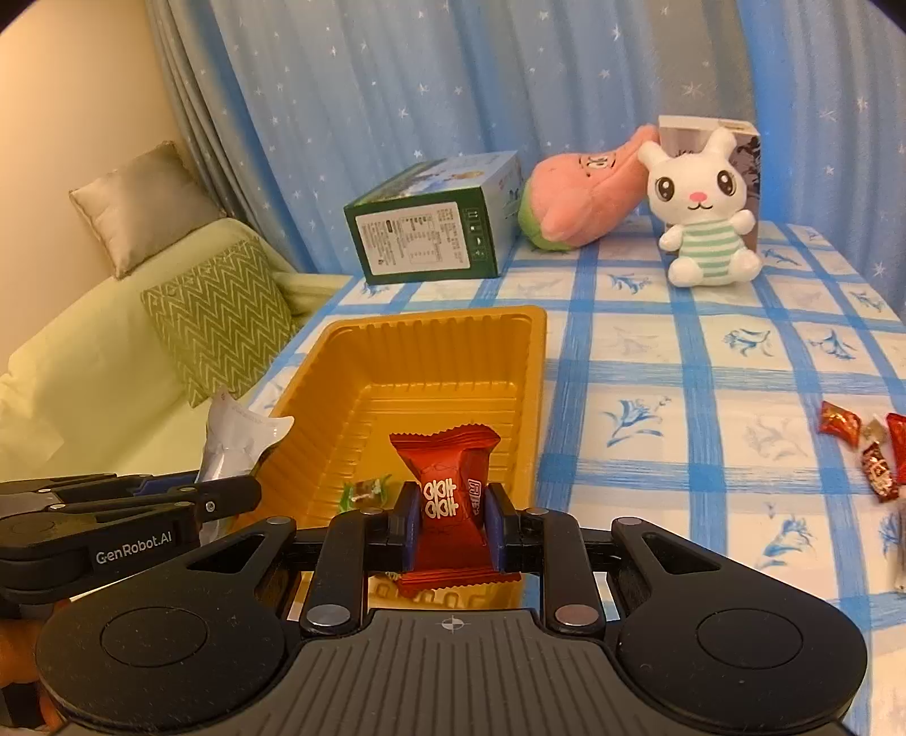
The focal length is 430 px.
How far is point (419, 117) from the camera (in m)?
0.78
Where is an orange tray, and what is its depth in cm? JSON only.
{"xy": [372, 379], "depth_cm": 42.9}
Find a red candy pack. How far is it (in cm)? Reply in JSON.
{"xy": [448, 463], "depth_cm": 14.0}
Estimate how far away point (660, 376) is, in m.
0.35
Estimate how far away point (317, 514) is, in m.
0.33
